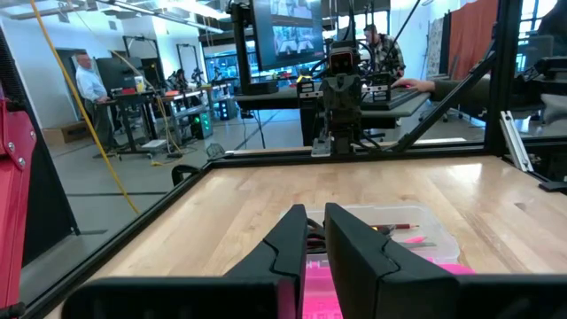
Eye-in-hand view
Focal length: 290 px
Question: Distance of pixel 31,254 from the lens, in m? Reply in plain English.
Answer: Around 1.794m.

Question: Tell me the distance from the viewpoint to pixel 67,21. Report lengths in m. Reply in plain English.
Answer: Around 3.858m.

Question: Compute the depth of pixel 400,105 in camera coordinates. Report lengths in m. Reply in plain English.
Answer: Roughly 1.032m.

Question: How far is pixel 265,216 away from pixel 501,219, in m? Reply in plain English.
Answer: Around 0.371m.

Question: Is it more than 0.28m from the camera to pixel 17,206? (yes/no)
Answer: no

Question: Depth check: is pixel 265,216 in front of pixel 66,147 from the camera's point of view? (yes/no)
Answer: yes

